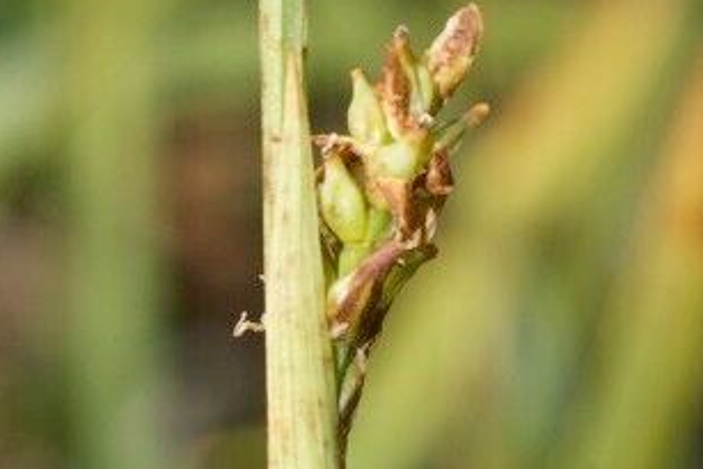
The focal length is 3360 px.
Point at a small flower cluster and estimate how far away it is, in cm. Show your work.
Pixel: (392, 184)
Endpoints: (342, 417), (461, 10)
Apparent span = √((461 - 342)² + (417 - 10)²) = 424 px
True span ≈ 1.6 cm
Distance from the camera = focal length · true span / apparent span = 3360 · 1.6 / 424 = 12.7 cm
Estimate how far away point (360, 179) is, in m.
0.12
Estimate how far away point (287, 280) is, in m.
0.12
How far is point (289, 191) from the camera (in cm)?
12.1
